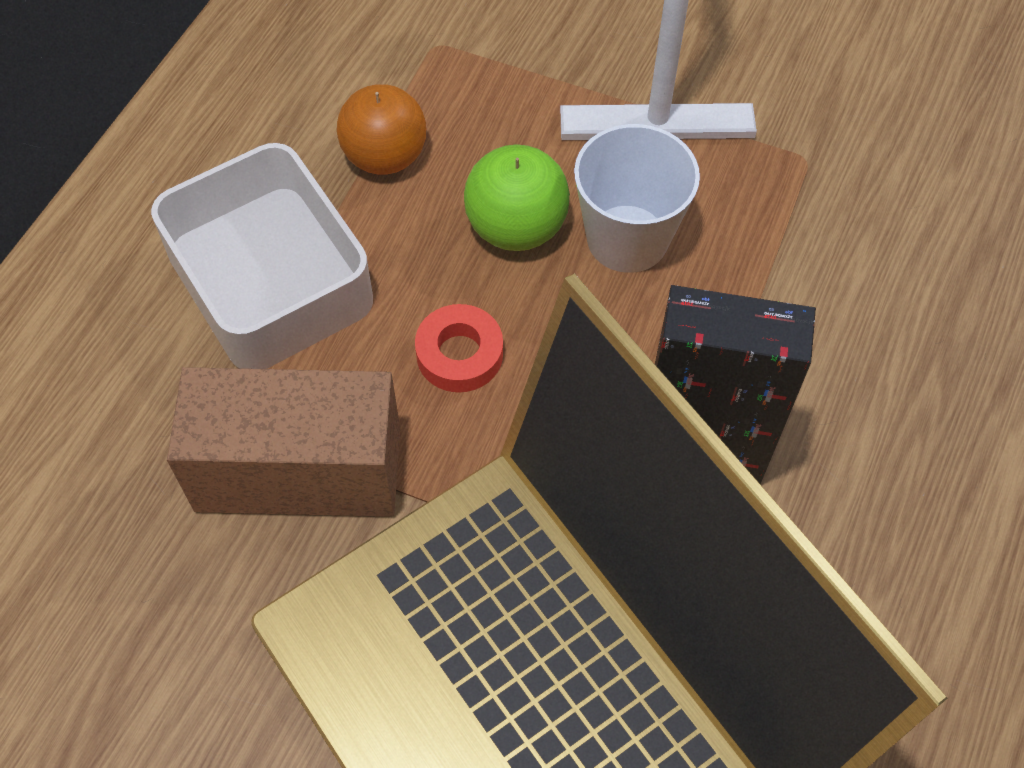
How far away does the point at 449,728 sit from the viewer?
0.83 metres

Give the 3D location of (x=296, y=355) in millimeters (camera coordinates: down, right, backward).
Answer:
(-21, -162, -980)

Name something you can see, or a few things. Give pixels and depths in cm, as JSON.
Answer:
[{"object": "bin", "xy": [264, 255], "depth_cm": 101.9}, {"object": "cup", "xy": [634, 190], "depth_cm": 102.9}]

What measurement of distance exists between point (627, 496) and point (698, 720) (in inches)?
6.11

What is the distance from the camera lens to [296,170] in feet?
3.32

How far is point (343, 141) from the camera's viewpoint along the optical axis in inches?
40.35

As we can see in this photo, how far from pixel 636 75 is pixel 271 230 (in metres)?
0.34

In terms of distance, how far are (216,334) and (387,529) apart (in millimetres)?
207

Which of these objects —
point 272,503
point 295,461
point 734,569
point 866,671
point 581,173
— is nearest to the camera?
point 866,671

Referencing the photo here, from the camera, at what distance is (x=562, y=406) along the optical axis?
0.84 meters

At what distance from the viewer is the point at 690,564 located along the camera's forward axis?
787 mm

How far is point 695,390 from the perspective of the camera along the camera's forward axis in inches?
32.67

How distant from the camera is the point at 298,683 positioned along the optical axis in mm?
848

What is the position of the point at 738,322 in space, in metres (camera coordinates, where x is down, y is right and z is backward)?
(-0.037, 0.137, -0.788)

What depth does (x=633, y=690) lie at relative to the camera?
0.85m

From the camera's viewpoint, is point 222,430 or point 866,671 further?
point 222,430

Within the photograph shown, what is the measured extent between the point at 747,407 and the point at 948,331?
248mm

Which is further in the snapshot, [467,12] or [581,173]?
[467,12]
